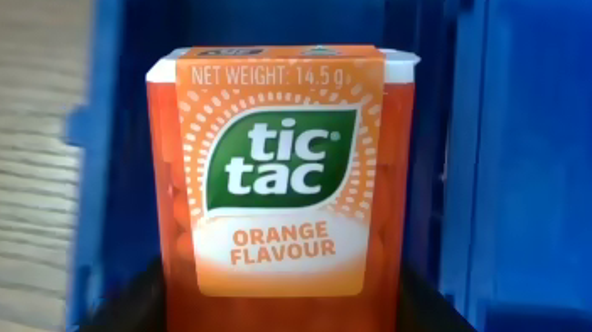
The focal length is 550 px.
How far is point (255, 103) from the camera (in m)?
0.075
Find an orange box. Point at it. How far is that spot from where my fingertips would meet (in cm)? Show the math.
Where the fingertips would meet: at (271, 293), depth ≈ 9.6 cm
Orange box: at (279, 120), depth ≈ 7.5 cm
Ahead = object depth - fingertip depth = 7.5 - 9.6 = -2.1 cm
Right of the fingertips ≈ 0.1 cm
Down from the fingertips ≈ -3.2 cm
Straight-line distance = √(ahead² + right² + down²) = √((-2.1)² + 0.1² + (-3.2)²) = 3.8 cm
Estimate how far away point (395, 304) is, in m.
0.080
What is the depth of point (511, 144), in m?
0.222
